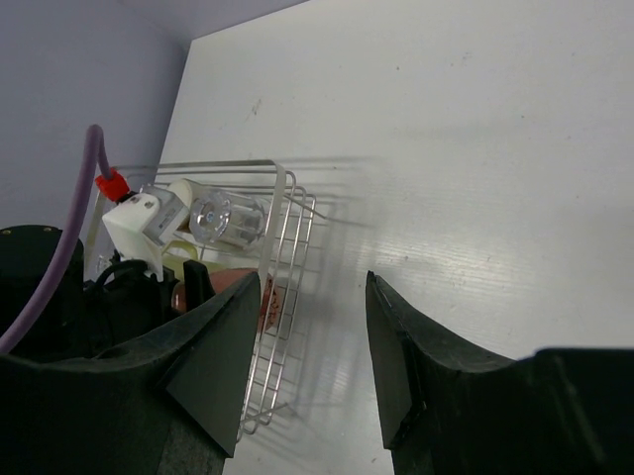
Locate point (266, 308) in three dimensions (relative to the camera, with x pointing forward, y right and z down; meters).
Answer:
(0.456, -0.068, 0.086)

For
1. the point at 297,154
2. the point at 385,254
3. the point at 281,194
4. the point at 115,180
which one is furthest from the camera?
the point at 297,154

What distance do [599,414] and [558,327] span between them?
35.0 centimetres

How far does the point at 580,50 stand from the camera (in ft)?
1.182

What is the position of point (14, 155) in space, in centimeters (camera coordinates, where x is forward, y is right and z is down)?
(60.8, -49.3, -12.5)

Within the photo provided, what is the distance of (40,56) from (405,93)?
1.950ft

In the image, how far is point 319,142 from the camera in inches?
20.72

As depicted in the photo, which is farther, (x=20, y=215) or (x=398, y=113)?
(x=20, y=215)

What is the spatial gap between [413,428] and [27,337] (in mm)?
274

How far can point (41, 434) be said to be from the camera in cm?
4.2

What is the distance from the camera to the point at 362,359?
1.392 feet

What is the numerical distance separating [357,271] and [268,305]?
11.1 cm

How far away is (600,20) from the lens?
13.99 inches

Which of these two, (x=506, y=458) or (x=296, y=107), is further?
(x=296, y=107)

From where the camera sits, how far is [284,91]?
589 millimetres

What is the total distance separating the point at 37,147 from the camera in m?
0.630

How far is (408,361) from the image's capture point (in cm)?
7.2
